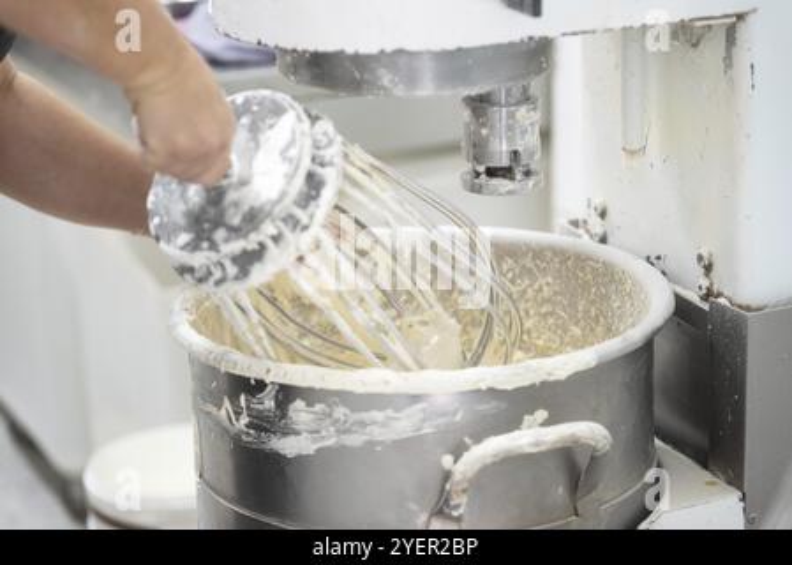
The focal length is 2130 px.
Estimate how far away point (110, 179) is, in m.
1.92
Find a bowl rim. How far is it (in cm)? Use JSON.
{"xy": [447, 376], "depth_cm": 164.2}
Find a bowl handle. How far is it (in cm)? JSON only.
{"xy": [526, 449], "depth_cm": 164.8}
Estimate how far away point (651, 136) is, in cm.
190.9
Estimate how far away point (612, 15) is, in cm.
169.4
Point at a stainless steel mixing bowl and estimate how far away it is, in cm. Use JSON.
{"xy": [447, 417], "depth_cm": 165.9}
